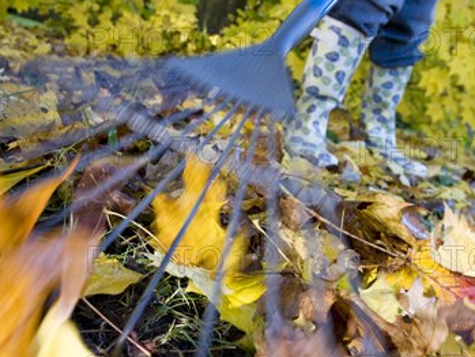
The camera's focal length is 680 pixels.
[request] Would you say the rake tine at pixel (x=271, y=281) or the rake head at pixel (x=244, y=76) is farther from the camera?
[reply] the rake head
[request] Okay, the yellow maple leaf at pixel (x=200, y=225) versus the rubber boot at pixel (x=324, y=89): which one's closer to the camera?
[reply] the yellow maple leaf
